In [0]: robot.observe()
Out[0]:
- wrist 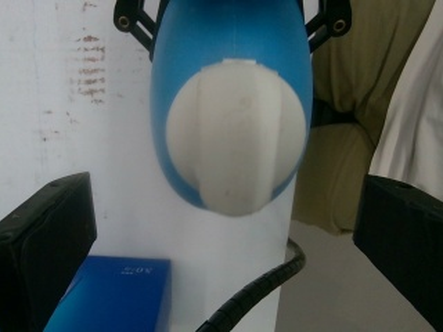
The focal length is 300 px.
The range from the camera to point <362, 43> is 17.1 in.
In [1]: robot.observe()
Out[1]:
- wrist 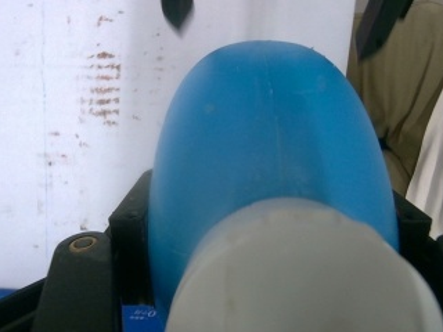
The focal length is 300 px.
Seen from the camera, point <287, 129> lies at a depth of 3.2 in.
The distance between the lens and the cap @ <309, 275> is 2.0 in.
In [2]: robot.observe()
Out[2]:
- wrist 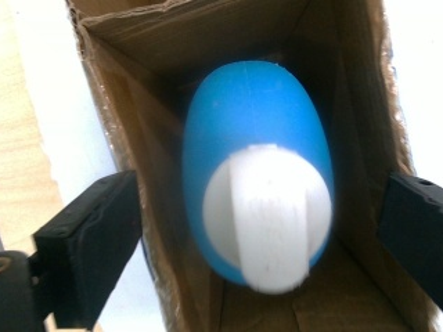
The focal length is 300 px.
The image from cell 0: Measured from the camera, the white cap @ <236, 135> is 2.5 in away.
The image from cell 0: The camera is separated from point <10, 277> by 2.3 in.
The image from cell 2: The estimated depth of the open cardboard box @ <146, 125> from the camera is 5.4 in.
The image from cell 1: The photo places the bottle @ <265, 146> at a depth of 3.1 in.
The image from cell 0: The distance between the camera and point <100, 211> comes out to 13.8 in.
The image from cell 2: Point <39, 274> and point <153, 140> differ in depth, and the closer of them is point <39, 274>.
